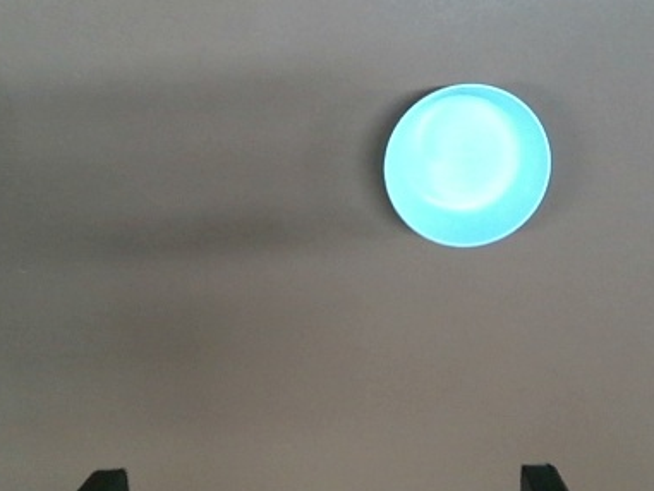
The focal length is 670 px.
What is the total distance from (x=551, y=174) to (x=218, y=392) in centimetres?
34.7

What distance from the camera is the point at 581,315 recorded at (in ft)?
1.831

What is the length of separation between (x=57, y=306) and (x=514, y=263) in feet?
1.293

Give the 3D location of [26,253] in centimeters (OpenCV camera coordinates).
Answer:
(-25.3, 0.6, 57.6)

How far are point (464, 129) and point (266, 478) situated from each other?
1.228 ft

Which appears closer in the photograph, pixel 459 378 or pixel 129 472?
pixel 459 378

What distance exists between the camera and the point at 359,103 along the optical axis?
513mm

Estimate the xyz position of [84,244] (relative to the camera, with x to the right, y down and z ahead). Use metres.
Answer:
(-0.202, -0.001, 0.570)

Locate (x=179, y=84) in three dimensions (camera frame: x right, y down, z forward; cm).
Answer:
(-11.3, -12.4, 51.8)

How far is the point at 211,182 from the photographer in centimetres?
54.3

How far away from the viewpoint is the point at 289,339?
1.922 ft

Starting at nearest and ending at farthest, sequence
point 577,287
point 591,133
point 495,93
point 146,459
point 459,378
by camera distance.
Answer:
1. point 495,93
2. point 591,133
3. point 577,287
4. point 459,378
5. point 146,459

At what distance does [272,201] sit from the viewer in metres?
0.545

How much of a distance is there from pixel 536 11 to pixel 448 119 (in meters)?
0.101

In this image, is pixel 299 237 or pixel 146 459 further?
pixel 146 459

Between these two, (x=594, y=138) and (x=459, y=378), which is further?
(x=459, y=378)

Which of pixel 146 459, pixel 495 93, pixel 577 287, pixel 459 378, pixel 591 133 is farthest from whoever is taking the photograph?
pixel 146 459

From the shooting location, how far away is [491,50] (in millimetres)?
491

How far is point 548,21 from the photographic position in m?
0.481

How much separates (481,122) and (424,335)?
0.626 ft

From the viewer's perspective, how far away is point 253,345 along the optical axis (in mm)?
591

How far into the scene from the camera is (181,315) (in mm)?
585

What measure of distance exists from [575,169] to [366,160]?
0.548 feet
